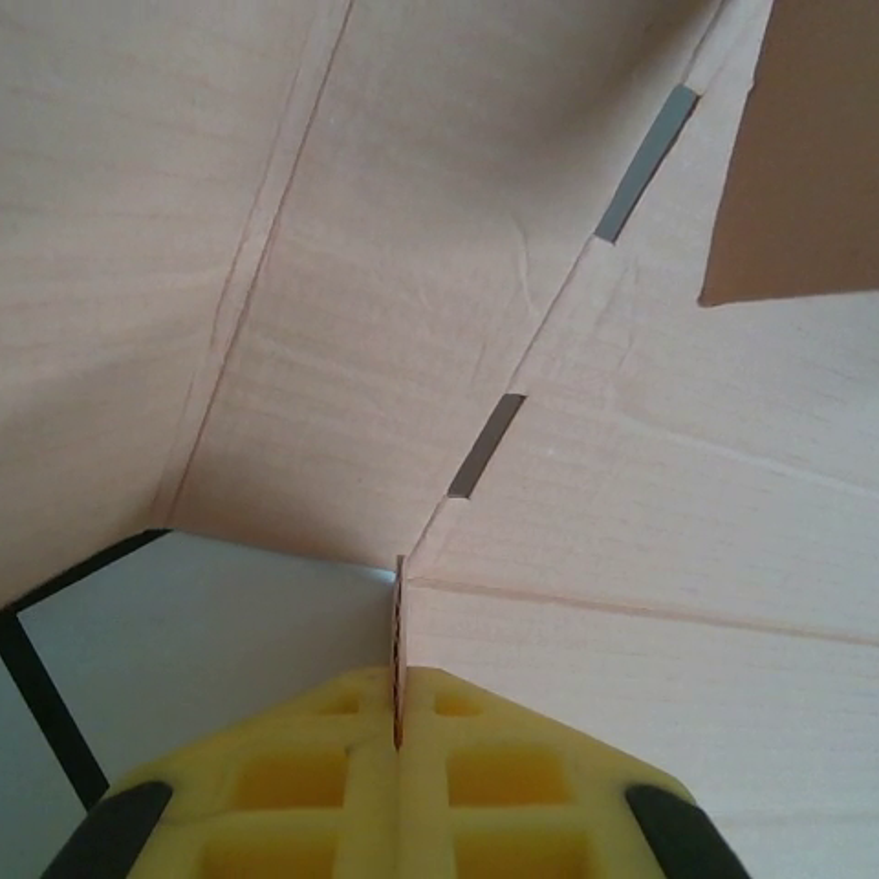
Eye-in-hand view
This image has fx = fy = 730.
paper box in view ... yes
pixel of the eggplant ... not in the image
